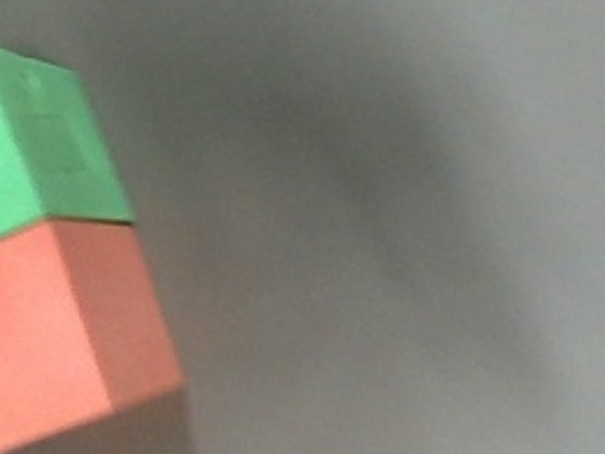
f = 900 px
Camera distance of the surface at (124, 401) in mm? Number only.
288
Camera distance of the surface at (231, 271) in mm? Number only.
331
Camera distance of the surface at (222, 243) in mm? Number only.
332
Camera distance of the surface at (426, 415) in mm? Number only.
310
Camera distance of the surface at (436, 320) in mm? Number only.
311
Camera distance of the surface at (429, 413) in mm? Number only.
309
